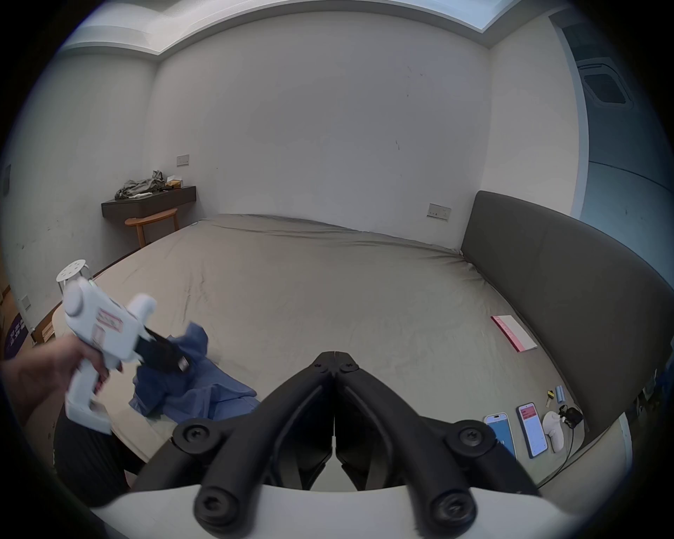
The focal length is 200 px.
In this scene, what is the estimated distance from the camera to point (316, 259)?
0.910m

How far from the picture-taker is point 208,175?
4.393 feet

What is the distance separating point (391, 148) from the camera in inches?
45.13

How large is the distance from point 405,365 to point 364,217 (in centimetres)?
112.2

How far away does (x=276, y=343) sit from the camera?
1.523 feet

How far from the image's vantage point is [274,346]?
0.454 m

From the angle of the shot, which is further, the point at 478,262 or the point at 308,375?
the point at 478,262

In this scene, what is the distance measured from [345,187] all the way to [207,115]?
1359mm

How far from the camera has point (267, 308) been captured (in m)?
0.573

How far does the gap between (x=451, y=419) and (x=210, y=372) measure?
1.729 ft

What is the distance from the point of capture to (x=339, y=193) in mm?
1325

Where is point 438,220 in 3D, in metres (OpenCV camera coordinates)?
(0.743, -0.361, 1.319)

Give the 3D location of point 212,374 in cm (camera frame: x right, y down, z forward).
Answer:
(-26.0, 21.7, 32.6)

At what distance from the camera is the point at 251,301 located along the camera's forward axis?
1.920 ft

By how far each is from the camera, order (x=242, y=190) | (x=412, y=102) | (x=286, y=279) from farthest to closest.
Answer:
(x=242, y=190)
(x=412, y=102)
(x=286, y=279)

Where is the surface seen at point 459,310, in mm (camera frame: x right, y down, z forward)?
(476, 159, 675)

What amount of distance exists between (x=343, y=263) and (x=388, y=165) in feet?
2.630

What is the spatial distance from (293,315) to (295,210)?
3.425 feet

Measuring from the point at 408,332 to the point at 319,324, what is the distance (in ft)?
0.874

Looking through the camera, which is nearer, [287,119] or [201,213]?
[287,119]

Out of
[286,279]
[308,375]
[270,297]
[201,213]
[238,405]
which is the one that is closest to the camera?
[308,375]

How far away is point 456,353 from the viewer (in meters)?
0.483

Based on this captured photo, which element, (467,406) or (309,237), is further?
(309,237)
